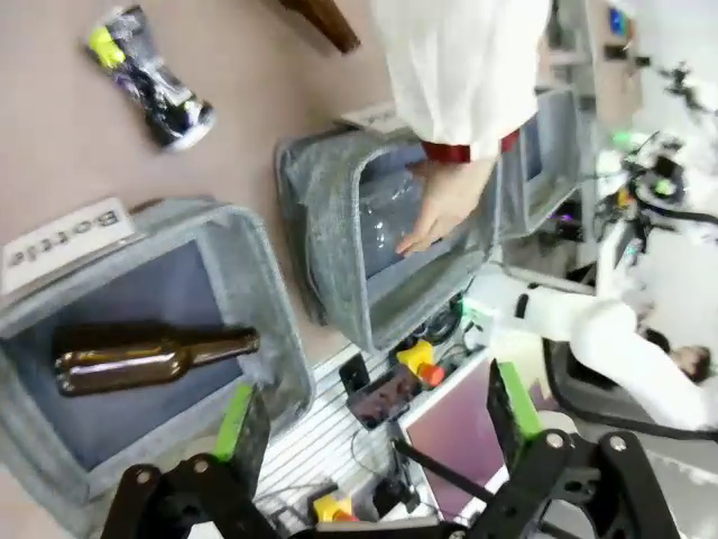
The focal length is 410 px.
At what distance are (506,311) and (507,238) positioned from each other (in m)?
0.249

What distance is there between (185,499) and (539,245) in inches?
97.29

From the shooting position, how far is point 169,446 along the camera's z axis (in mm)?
366

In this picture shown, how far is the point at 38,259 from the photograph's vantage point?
0.222m

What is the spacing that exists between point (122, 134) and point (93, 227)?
0.091 meters

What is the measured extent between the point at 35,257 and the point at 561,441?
12.47 inches

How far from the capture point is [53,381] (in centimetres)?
27.9

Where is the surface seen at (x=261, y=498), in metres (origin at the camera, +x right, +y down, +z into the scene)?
(-0.181, 0.413, 0.666)

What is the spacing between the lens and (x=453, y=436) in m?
0.928

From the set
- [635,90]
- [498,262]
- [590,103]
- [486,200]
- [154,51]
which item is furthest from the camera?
[635,90]

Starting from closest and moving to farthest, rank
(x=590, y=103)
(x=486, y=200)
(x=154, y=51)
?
(x=154, y=51) < (x=486, y=200) < (x=590, y=103)

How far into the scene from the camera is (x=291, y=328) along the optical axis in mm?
361

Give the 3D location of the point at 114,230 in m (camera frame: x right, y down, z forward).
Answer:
(-0.174, -0.032, 0.252)

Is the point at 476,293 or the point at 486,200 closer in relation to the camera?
the point at 486,200

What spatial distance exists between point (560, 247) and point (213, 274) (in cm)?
233.7

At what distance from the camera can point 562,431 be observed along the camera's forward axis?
9.3 centimetres

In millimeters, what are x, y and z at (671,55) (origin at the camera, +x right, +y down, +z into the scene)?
(2400, -1690, 2123)

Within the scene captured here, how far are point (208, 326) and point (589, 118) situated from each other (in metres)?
1.823

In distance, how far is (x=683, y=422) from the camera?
0.577m

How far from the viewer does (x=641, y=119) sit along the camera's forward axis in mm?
2452

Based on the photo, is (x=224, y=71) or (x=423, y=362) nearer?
(x=224, y=71)

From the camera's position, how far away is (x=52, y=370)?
10.91 inches

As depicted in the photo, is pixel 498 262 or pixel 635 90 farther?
pixel 635 90
